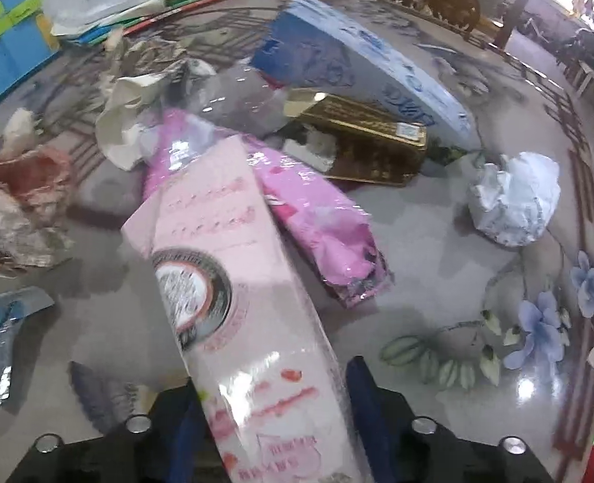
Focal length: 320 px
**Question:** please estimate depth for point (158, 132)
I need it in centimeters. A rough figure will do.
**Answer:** Approximately 18 cm.

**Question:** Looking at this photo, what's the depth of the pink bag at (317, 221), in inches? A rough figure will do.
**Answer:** Approximately 5 in.

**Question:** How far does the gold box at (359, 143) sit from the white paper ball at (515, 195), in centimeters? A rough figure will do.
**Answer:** Approximately 10 cm.

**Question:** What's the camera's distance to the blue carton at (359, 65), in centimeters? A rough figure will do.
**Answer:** Approximately 16 cm.

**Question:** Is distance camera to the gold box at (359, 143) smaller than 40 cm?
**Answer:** Yes.

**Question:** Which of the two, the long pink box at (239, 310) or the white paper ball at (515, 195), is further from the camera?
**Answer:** The white paper ball.

